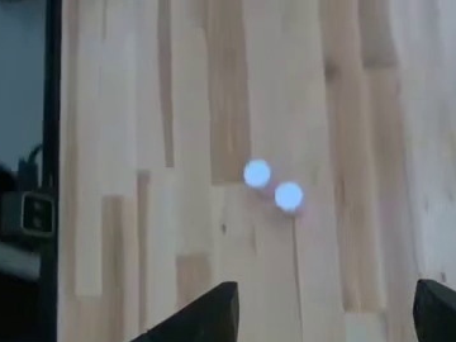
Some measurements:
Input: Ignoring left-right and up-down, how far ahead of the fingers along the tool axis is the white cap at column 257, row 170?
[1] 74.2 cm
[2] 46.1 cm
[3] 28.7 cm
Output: 3
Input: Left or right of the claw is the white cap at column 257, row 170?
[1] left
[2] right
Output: 1
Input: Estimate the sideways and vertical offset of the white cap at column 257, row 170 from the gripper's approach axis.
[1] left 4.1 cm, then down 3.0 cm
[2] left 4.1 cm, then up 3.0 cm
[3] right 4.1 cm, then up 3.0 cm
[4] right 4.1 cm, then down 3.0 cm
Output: 1
